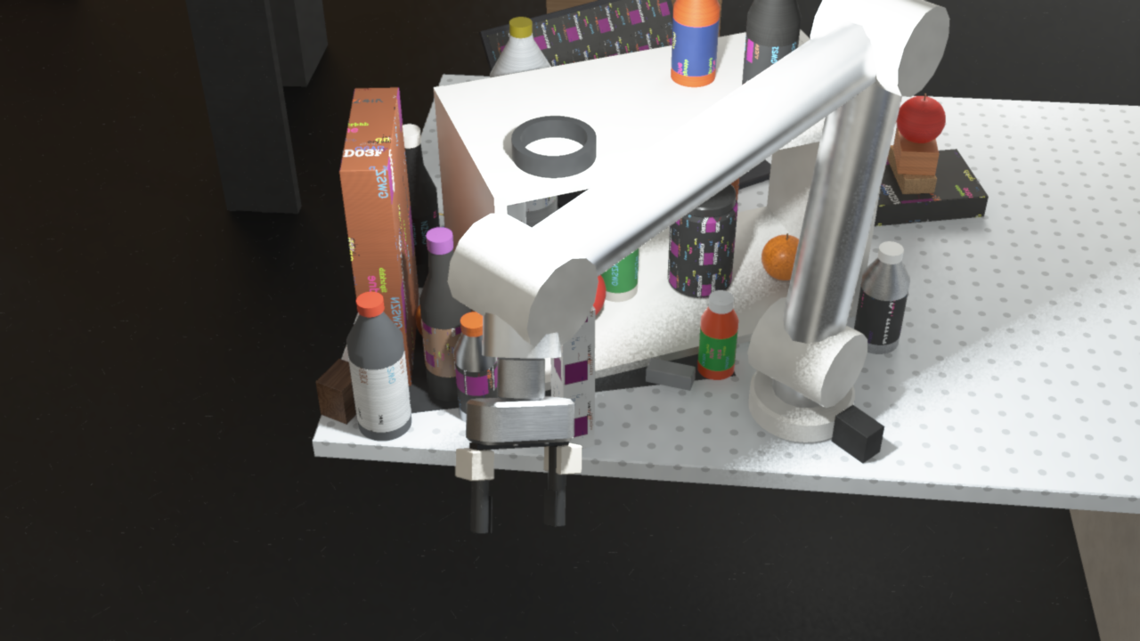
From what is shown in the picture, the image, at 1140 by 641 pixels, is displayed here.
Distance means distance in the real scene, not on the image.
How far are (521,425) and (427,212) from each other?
60.6 cm

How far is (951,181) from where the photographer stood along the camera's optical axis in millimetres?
2008

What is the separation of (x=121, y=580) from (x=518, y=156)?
4.585 ft

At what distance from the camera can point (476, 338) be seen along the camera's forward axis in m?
1.59

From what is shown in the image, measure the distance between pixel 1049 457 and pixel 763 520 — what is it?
3.412ft

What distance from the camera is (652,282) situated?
186.1 cm

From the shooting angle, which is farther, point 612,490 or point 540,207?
point 612,490

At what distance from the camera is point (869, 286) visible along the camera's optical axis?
1.71 metres

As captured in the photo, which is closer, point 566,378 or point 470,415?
point 470,415

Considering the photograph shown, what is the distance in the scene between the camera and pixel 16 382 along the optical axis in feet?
9.64

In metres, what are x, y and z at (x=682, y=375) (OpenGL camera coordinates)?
(0.139, -0.068, -1.701)

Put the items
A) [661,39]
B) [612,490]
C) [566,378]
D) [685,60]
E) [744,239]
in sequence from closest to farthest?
[566,378] → [685,60] → [744,239] → [661,39] → [612,490]

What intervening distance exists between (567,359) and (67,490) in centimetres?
153.8

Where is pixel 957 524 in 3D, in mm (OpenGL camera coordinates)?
(733, -386, -2604)

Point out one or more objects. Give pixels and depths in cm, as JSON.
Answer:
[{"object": "jar", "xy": [704, 247], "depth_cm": 177.4}]

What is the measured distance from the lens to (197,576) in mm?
2519

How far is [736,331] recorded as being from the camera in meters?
1.69

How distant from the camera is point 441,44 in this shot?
4094 millimetres
